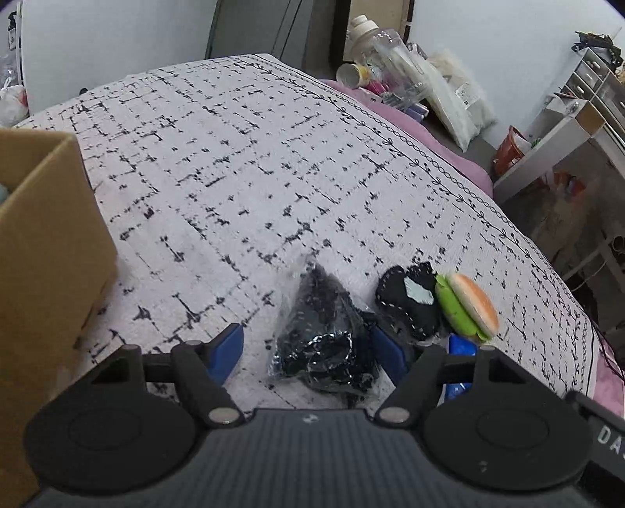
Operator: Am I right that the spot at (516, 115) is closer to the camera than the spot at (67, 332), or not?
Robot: No
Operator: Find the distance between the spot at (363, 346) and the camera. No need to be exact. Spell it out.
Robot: One hundred forty-two millimetres
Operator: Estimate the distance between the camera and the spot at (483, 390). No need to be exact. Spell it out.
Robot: Sixty-two millimetres
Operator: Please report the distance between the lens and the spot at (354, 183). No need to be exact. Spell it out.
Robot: Two hundred fifty-nine millimetres
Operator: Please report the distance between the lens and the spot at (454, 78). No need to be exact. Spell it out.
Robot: Six hundred seven millimetres
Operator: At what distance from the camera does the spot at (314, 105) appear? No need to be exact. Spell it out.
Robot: Three hundred twenty-four millimetres
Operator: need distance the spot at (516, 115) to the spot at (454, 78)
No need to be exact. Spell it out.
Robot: Two hundred one millimetres
